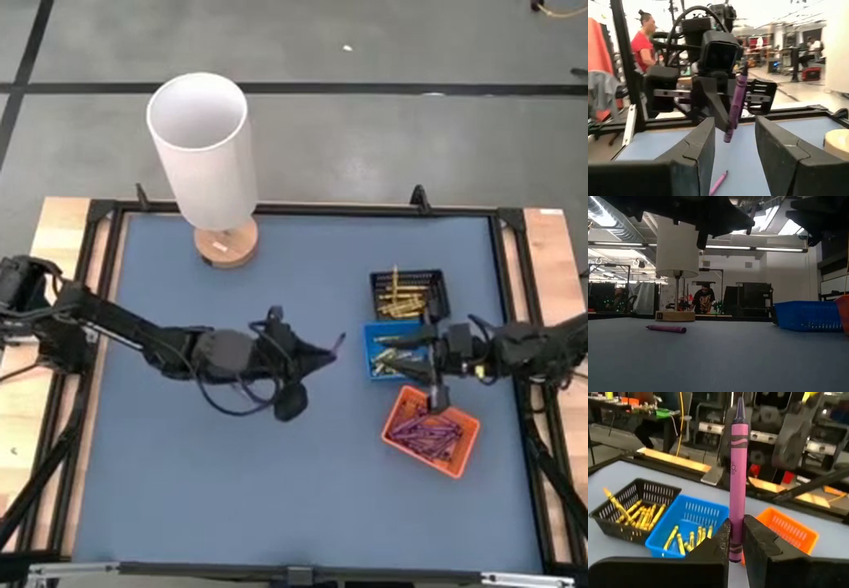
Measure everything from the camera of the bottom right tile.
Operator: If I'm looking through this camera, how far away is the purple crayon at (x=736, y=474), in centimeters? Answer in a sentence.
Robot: Measured from the camera, the purple crayon at (x=736, y=474) is 9.1 cm away.
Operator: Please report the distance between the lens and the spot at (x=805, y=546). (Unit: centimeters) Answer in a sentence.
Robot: From the lens, the spot at (x=805, y=546) is about 36.3 cm away.
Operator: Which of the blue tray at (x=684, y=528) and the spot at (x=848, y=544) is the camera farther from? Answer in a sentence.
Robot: In this photo, of the blue tray at (x=684, y=528) and the spot at (x=848, y=544), the more distant one is the spot at (x=848, y=544).
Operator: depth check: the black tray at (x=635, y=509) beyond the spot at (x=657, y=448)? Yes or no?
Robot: no
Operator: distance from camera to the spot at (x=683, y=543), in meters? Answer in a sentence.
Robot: In camera coordinates, the spot at (x=683, y=543) has a depth of 0.334 m.
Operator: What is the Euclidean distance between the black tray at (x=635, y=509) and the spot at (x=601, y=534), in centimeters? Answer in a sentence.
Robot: The segment joining the black tray at (x=635, y=509) and the spot at (x=601, y=534) has a length of 8.6 cm.
